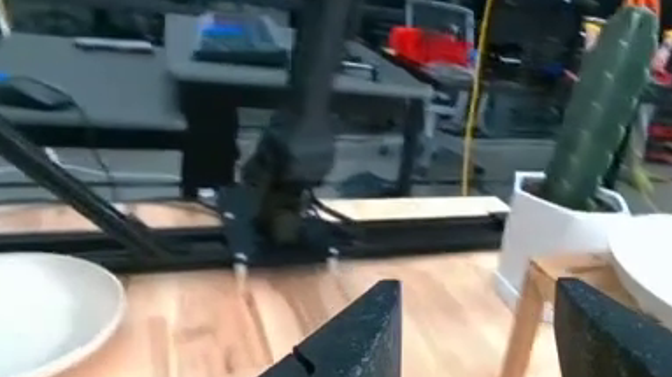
Input: need distance pixel column 407, row 209 to pixel column 434, row 172
Report lengths in m.
Output: Approximately 2.619 m
Input: Say whether pixel column 407, row 209 is located less than 0.4 m from the camera that shot this. (Y/N)
Output: N
Input: distance from pixel column 60, row 155 to pixel column 446, row 118? Report lengths in m.
Output: Approximately 3.014 m
Input: What depth would a depth sensor at the camera report for pixel column 446, row 118? Report lengths in m.
Output: Approximately 3.699 m
Input: Any idea how far pixel column 271, row 284 is from pixel column 174, row 286? Report lengths in m.
Output: Approximately 0.100 m
Input: How far is pixel column 434, row 172 from me, looking through this camera? Report lengths in m.
Output: Approximately 3.429 m
Input: Identify whichever of pixel column 30, row 128 and pixel column 271, row 284 lies farther from the camera.
Output: Pixel column 30, row 128
Input: How far is pixel column 174, row 286 from me, looking through this camera? Report lengths in m.
Output: Approximately 0.637 m
